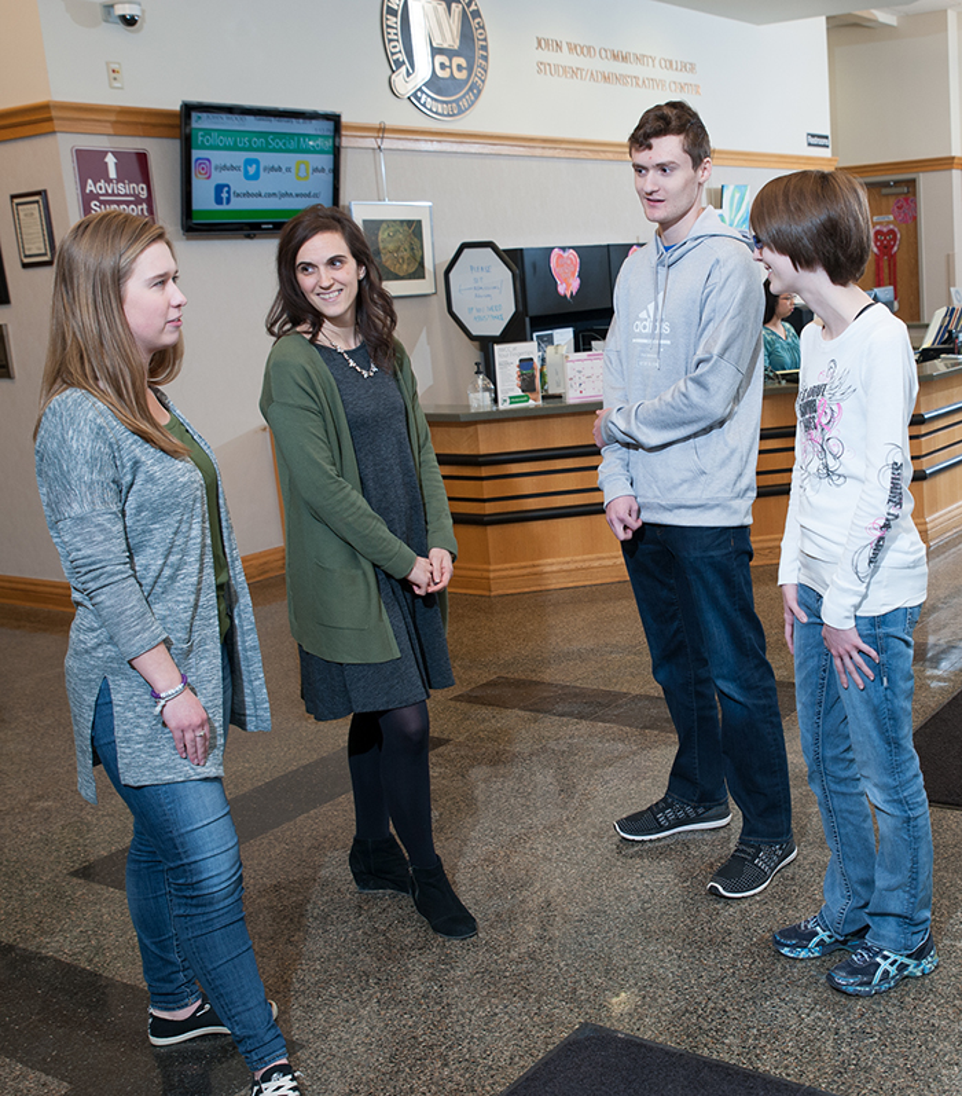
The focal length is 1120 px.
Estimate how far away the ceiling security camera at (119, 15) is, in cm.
551.2
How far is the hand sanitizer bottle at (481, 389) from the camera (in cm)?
567.2
